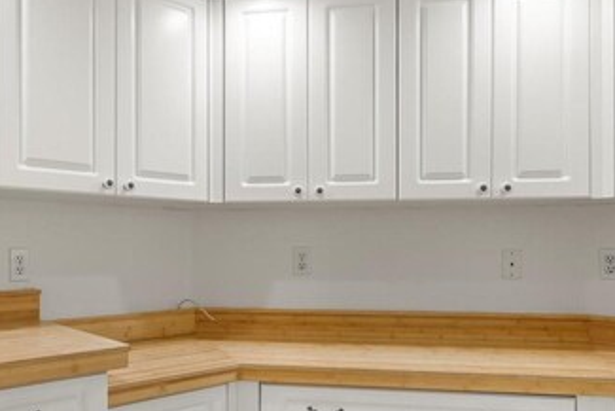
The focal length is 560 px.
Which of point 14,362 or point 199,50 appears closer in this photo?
point 14,362

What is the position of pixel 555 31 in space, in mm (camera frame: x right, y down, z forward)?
(793, -566, 2153)

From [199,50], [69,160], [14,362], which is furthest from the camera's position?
[199,50]

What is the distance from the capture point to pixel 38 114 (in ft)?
5.21

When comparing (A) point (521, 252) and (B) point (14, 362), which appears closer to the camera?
(B) point (14, 362)

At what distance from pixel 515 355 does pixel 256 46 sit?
4.71 ft

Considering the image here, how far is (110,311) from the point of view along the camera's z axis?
208 centimetres

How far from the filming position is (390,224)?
2450 millimetres

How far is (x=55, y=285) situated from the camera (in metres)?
1.92

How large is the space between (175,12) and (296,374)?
1.32m

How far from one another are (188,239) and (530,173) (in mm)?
1316

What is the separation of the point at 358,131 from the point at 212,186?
1.83 feet

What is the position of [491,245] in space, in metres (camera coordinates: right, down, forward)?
(0.71, 0.17, 2.44)

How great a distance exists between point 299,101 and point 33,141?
969mm

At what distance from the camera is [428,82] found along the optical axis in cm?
214

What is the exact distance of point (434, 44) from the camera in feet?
7.04

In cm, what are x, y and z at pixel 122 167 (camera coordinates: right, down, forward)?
(-62, -13, 180)

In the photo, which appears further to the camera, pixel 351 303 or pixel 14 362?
pixel 351 303

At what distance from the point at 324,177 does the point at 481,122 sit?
55 cm

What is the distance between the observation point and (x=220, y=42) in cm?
214

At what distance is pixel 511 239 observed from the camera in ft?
7.99

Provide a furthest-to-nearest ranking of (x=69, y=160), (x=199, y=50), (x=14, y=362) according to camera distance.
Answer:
1. (x=199, y=50)
2. (x=69, y=160)
3. (x=14, y=362)

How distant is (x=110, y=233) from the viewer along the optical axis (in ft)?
6.96
